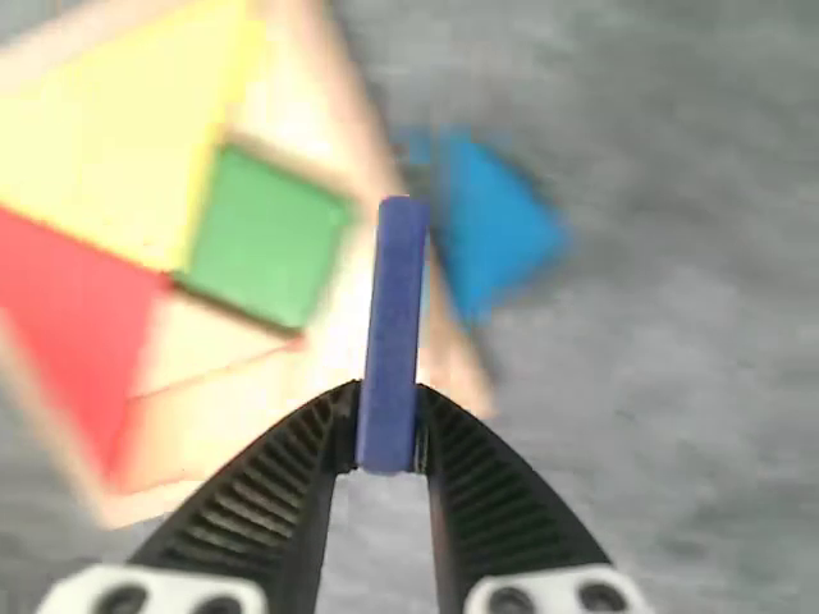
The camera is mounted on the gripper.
- To stop the green square @ <261, 236> from being pushed sideways into the lighter blue triangle @ <492, 230>, which side of the green square @ <261, 236> should a stopper go on, right or left, as the camera sees it?
A. right
B. left
- A
- If a tool sweeps the green square @ <261, 236> leftward in the camera image, does the green square @ <261, 236> get closer to the lighter blue triangle @ <492, 230>?
A. yes
B. no
- B
